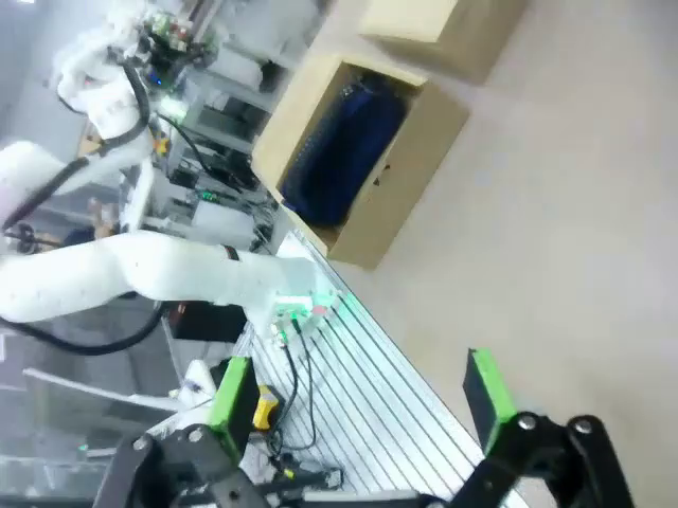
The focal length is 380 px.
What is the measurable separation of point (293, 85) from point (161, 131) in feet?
5.509

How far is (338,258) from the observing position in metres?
0.466

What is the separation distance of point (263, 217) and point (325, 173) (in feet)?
6.665

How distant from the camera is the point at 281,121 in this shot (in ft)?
2.088

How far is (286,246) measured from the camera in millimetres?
902

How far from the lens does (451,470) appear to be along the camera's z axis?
51.3 cm

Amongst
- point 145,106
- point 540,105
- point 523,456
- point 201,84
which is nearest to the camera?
point 523,456

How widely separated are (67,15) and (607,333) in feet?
21.127

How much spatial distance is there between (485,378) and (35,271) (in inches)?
25.08

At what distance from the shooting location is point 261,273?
2.415 feet

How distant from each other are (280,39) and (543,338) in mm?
3365

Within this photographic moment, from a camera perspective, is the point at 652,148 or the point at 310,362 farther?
the point at 310,362

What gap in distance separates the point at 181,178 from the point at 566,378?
2.130 meters

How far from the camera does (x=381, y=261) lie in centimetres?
50.4

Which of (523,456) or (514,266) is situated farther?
(514,266)

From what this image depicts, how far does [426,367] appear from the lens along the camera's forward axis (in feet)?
1.402

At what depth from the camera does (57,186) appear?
54.8 cm

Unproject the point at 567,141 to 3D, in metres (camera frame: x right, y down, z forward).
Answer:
(0.239, -0.127, 0.335)

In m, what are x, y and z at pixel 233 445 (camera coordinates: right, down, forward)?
(-0.031, 0.054, 0.101)

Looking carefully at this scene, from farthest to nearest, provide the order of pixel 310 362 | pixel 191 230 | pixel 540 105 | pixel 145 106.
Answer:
pixel 191 230 > pixel 310 362 > pixel 145 106 > pixel 540 105

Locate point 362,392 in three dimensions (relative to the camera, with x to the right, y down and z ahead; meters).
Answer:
(0.044, 0.241, 0.673)

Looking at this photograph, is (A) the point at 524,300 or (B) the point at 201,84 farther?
(B) the point at 201,84

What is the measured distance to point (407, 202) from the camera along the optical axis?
0.465 meters
